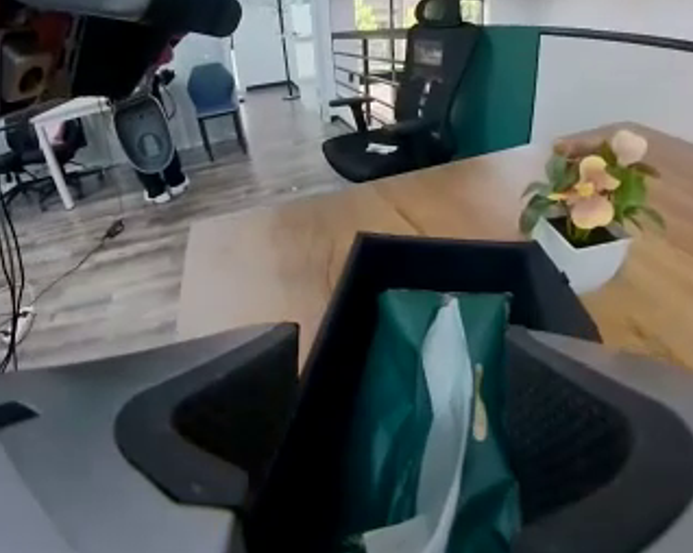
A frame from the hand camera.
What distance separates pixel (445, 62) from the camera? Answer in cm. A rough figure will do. 119 cm
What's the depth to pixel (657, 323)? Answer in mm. 228 mm
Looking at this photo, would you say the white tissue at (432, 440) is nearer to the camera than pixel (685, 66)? yes
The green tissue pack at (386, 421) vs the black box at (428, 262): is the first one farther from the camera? no
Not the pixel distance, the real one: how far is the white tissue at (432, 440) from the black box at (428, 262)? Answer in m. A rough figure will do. 0.12 m
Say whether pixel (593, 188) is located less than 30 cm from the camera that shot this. yes
